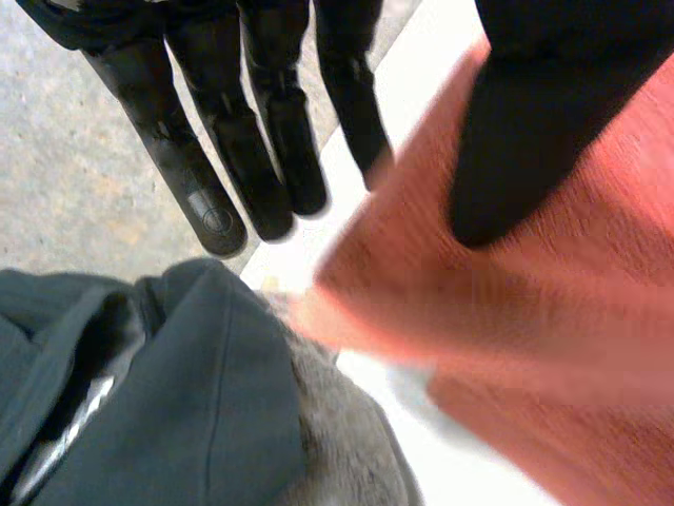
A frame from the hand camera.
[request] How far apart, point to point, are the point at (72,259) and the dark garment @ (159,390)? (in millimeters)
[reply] About 418mm.
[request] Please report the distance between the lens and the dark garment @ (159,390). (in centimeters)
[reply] About 15.5cm.
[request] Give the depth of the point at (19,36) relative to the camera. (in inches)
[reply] About 16.6in.
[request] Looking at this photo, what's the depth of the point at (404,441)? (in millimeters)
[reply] About 192mm.
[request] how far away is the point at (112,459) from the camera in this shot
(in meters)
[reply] About 0.139m.
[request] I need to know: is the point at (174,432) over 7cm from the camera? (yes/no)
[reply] Yes.
